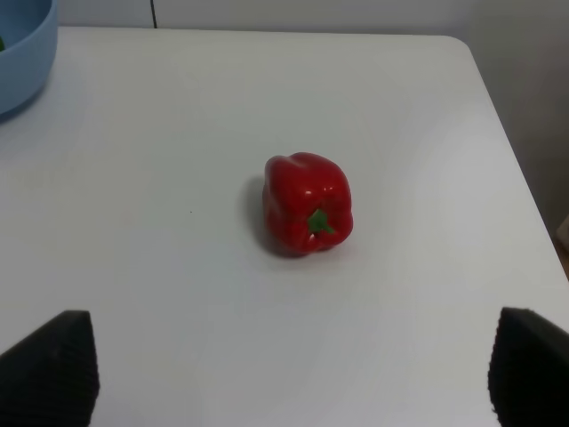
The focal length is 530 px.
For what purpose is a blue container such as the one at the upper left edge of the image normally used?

Holding or storing items.

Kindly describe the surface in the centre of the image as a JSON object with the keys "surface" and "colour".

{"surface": "tabletop", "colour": "white"}

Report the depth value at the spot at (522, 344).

About 108 mm from the camera.

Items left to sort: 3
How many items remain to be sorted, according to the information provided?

3 items.

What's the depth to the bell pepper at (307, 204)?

Somewhere near 412 mm.

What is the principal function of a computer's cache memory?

Cache memory stores frequently used data so that the processor can access it more quickly.

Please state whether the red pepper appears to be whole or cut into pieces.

The red pepper appears to be whole.

